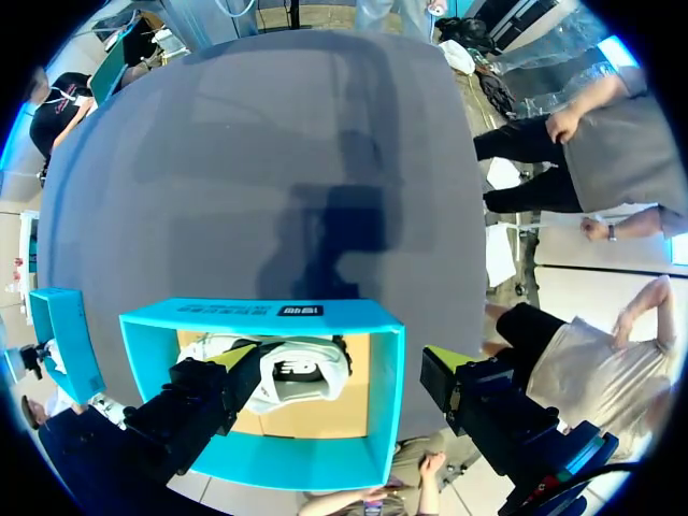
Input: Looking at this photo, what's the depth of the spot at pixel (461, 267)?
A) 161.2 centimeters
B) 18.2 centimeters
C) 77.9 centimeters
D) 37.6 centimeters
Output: D
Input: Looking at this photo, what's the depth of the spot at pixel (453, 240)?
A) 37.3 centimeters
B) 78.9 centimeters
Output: A
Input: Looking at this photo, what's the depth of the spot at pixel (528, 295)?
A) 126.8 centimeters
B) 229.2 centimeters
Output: A
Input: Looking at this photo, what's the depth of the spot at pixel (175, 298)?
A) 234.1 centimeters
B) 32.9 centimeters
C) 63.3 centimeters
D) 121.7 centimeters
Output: B
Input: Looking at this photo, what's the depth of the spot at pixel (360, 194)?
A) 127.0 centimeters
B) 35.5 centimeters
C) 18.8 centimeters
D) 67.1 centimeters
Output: B
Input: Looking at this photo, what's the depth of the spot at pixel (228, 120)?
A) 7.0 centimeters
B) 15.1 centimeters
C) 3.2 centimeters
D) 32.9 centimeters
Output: D
